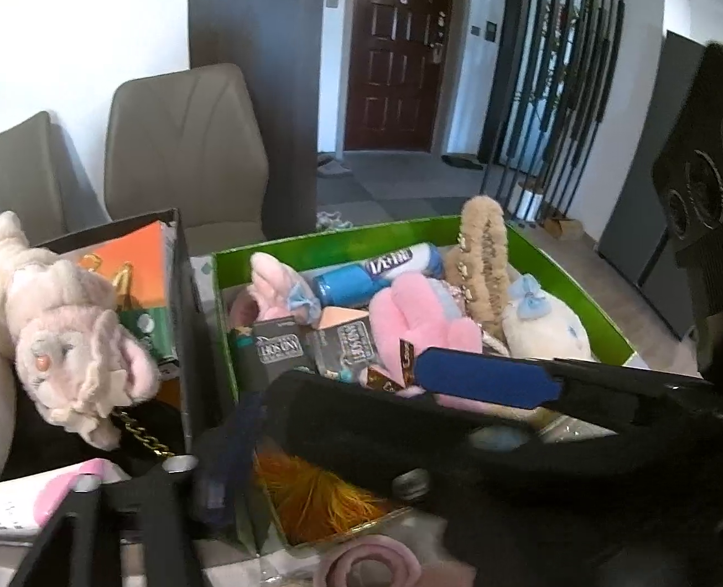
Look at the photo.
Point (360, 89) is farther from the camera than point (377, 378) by 220 cm.
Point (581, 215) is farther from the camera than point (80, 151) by 142 cm.
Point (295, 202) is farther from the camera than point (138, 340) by 101 cm.
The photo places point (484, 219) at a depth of 26 cm.
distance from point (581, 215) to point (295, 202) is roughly 213 cm
